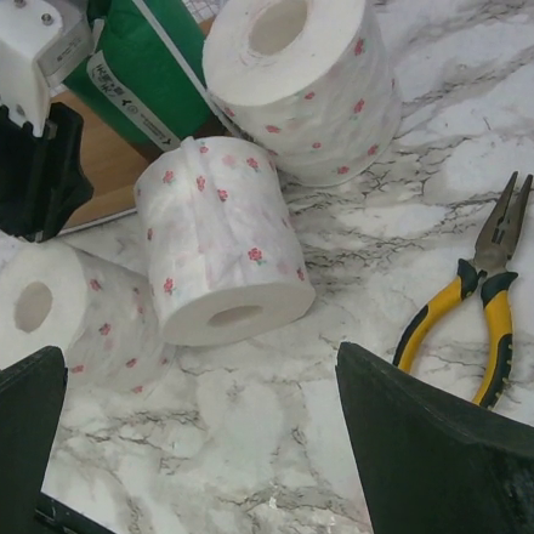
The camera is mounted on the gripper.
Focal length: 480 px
**The white roll seen at (296, 69): nearer than 13 centimetres to the end effector's fingertips? Reply YES or NO.**
NO

**The pliers seen at (499, 236): nearer than 50 centimetres to the end effector's fingertips? Reply YES or NO.**
YES

